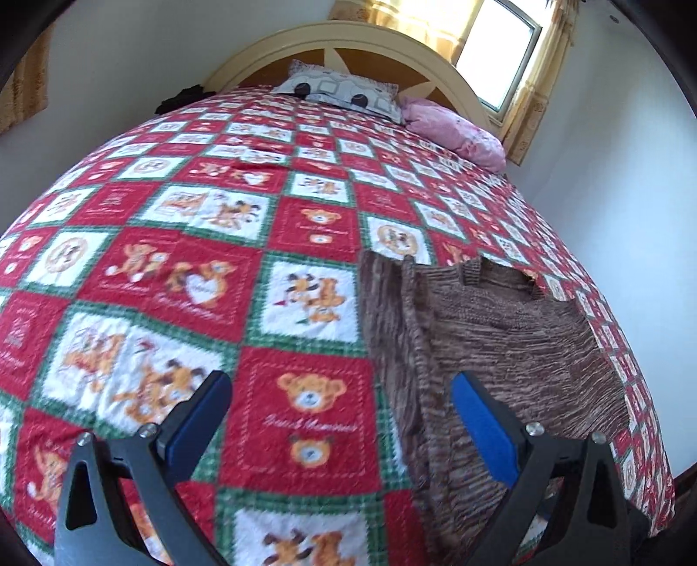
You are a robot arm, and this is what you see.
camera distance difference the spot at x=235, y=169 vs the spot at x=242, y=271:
11.4cm
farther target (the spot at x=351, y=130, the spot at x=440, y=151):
The spot at x=440, y=151
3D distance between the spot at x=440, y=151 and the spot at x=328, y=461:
110.3cm
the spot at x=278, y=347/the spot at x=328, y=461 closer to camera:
The spot at x=328, y=461
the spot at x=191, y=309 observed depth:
17.3cm
